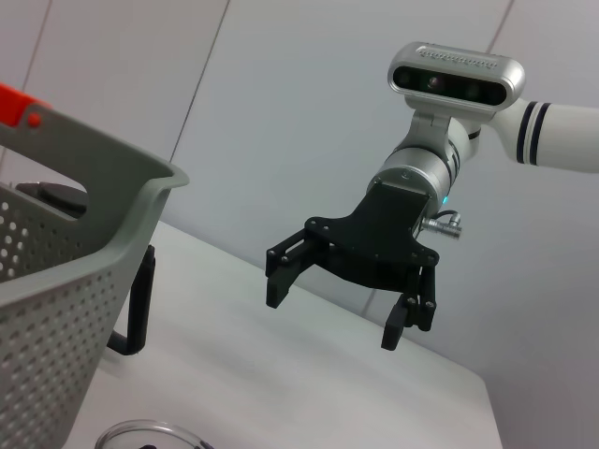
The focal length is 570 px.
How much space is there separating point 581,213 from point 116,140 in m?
0.68

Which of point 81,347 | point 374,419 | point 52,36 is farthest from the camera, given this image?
point 52,36

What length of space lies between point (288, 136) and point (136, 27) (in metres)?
0.30

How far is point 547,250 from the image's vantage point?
2.693ft

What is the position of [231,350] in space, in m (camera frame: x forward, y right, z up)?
(0.594, -0.064, -0.127)

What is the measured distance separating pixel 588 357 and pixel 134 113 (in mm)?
787

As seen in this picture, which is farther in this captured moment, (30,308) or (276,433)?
(276,433)

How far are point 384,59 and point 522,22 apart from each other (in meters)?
0.19

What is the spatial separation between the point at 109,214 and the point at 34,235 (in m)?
0.06

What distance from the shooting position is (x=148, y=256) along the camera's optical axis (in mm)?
445

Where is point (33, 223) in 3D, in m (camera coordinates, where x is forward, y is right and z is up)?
(0.389, -0.176, 0.004)

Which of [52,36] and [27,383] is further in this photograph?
[52,36]

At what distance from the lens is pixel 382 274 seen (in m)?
0.38

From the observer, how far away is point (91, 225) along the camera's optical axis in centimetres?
37.9

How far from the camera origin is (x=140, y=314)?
455 mm

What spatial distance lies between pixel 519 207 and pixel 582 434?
13.64 inches

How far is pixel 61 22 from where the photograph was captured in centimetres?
89.5

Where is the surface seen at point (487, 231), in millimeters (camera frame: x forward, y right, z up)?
(839, 284, -4)

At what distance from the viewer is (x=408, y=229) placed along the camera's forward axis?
38.8 cm

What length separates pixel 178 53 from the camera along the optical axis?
91.0 cm

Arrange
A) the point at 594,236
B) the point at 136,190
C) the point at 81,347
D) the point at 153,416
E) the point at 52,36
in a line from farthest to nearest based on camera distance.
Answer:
the point at 52,36, the point at 594,236, the point at 153,416, the point at 136,190, the point at 81,347

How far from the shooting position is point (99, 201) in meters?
0.38

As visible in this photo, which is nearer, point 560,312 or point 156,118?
point 560,312
